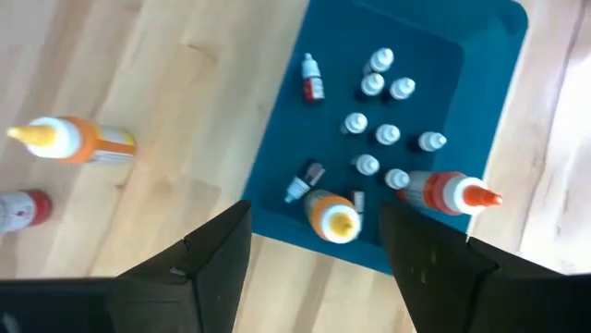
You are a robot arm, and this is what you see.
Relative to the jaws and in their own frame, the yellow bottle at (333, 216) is one inch to the right, two inches down and three inches forward.
